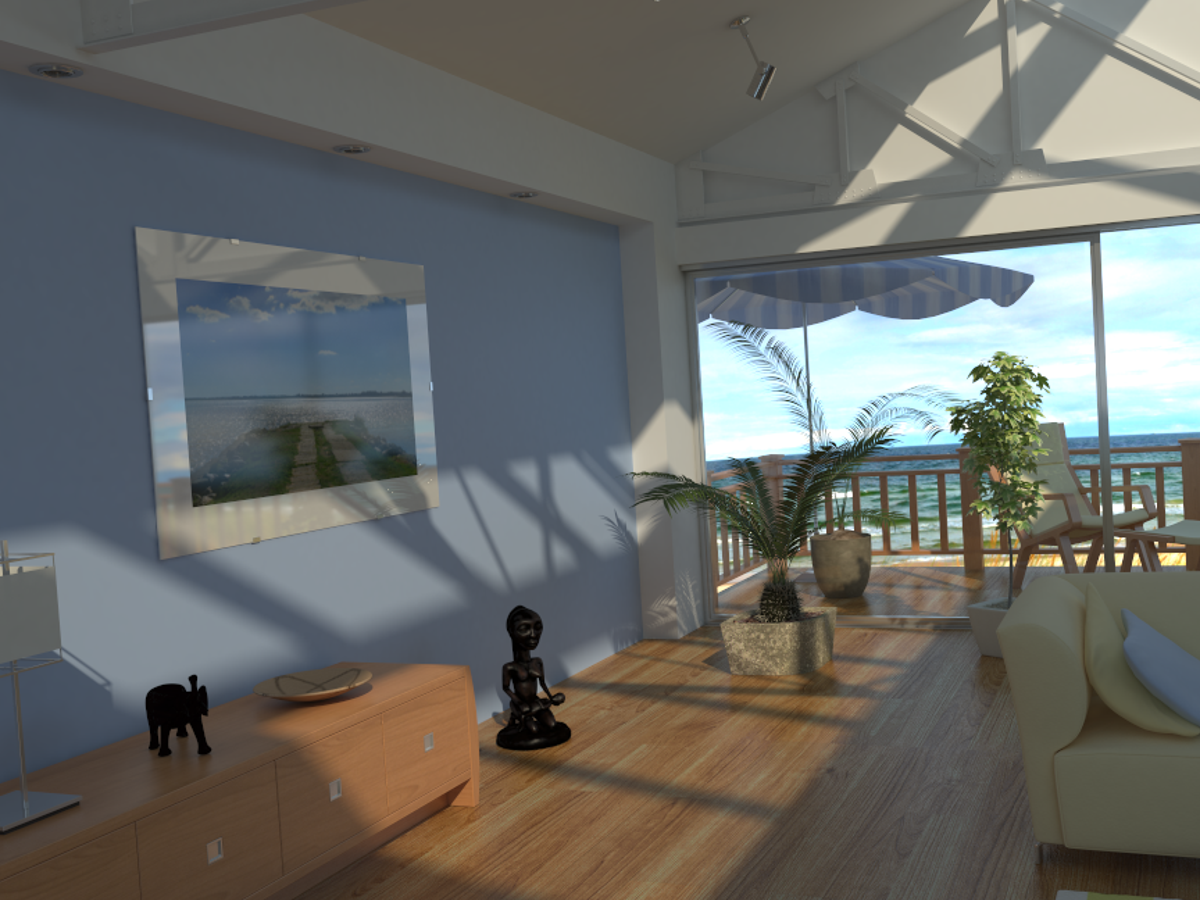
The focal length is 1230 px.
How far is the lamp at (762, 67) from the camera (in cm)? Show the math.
Edges: (741, 15), (763, 99)
Real size ≈ 37.3 cm
Apparent size = sqrt((763 - 741)^2 + (99 - 15)^2) = 87 px
Depth = focal length * real size / apparent size = 1230 * 37.3 / 87 = 527.3 cm
